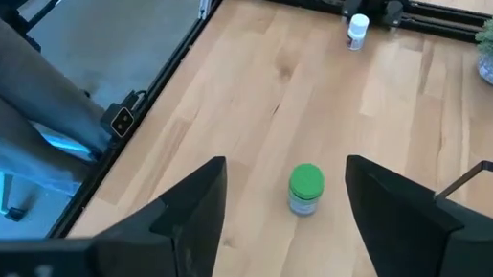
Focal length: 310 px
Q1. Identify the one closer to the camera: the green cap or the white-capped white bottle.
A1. green cap

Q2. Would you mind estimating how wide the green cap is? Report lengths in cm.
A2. 4.5

